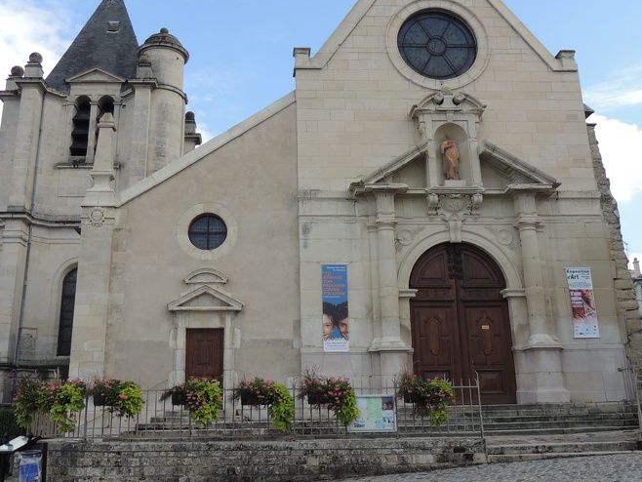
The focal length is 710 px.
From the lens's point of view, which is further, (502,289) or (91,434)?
(502,289)

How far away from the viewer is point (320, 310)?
1606 cm

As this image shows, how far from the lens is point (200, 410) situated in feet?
39.0

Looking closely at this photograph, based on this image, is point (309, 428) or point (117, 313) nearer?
point (309, 428)

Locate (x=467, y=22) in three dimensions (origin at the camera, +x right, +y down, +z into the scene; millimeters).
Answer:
(3812, -5666, 18355)

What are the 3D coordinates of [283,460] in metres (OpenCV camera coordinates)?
(-0.59, 3.39, 11.34)

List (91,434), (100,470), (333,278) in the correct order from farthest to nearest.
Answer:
(333,278), (91,434), (100,470)

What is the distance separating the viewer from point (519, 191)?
656 inches

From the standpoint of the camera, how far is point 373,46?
1788 cm

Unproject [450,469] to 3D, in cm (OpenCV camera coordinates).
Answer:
(202, 357, 1152)

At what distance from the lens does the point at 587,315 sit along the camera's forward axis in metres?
16.6

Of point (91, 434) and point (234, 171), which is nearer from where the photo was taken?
point (91, 434)

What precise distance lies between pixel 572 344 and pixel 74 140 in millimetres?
16407

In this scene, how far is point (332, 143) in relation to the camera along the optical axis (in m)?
17.2

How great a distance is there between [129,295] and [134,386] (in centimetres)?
384

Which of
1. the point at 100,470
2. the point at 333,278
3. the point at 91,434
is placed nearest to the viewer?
the point at 100,470

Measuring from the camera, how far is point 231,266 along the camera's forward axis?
1625cm

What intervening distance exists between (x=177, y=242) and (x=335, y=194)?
3828 millimetres

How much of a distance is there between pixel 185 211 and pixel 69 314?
7584mm

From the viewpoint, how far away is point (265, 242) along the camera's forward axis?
16441 mm

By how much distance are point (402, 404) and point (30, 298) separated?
12.0 m

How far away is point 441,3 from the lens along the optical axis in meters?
18.3

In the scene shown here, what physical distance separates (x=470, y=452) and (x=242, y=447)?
3.65 metres
